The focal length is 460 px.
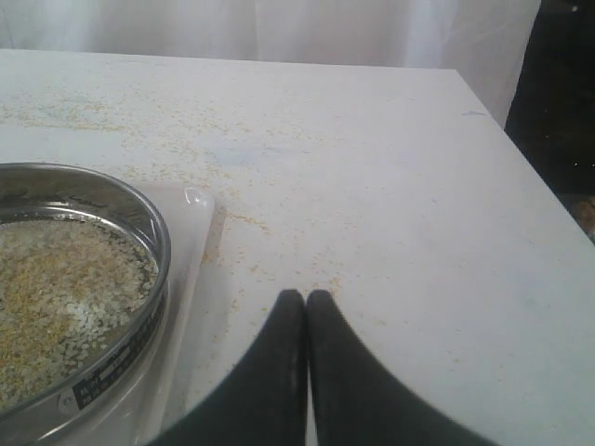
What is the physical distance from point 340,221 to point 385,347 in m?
0.13

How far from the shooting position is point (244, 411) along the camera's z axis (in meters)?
0.07

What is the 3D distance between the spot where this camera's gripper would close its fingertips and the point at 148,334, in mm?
178

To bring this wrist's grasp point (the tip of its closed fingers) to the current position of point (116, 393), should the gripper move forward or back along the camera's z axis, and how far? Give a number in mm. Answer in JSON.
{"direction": "forward", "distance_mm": 129}

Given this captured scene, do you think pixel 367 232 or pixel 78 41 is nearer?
pixel 367 232

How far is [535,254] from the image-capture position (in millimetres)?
371

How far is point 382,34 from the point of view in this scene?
0.71 meters

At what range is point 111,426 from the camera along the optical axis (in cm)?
24.4

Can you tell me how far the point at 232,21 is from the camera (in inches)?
27.69

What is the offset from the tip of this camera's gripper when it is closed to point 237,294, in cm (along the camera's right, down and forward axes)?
(-4.4, 3.0, 20.6)

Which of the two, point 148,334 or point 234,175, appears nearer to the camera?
point 148,334

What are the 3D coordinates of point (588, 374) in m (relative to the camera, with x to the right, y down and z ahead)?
(0.180, 0.106, 0.285)

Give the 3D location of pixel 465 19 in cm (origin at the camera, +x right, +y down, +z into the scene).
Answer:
(25.3, -27.6, 69.3)

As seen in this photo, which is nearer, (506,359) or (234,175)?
(506,359)

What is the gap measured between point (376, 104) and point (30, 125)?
1.326ft

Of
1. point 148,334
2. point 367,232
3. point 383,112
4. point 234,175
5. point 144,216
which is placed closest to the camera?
point 148,334

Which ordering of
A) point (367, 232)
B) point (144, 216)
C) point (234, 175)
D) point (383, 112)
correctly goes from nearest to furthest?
point (144, 216), point (367, 232), point (234, 175), point (383, 112)

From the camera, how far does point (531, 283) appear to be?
1.129 ft

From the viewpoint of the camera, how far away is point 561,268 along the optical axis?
358 millimetres

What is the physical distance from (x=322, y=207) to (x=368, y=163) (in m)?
0.09

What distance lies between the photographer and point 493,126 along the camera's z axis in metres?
0.55

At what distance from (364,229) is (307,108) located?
236mm

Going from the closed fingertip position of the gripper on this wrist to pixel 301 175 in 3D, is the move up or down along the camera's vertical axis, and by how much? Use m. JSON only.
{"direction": "up", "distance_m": 0.062}

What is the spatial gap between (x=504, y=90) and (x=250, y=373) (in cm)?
77.0

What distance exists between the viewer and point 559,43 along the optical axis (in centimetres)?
246.1

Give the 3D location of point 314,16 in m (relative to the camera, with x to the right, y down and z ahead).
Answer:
(0.027, -0.285, 0.699)

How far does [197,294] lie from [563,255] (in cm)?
28.9
